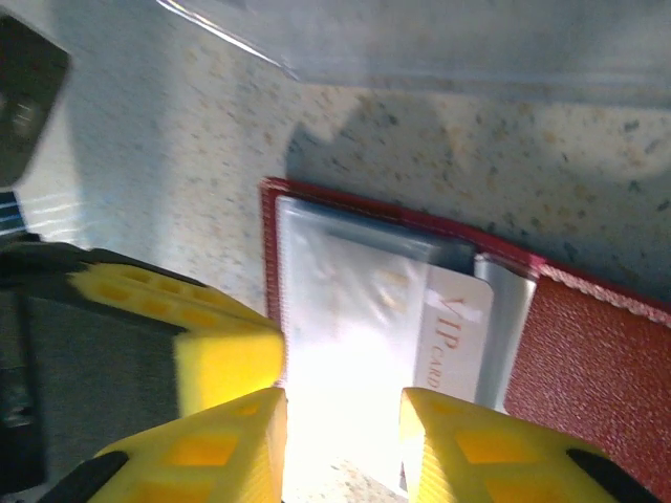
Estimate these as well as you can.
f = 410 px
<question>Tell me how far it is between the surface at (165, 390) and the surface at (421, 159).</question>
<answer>89 millimeters</answer>
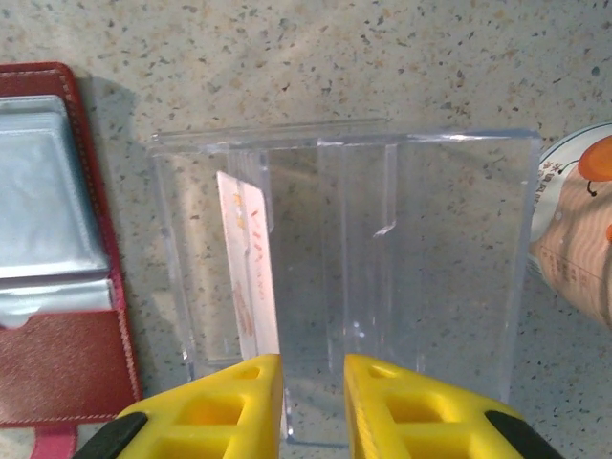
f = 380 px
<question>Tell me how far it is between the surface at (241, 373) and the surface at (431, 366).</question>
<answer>131 millimeters</answer>
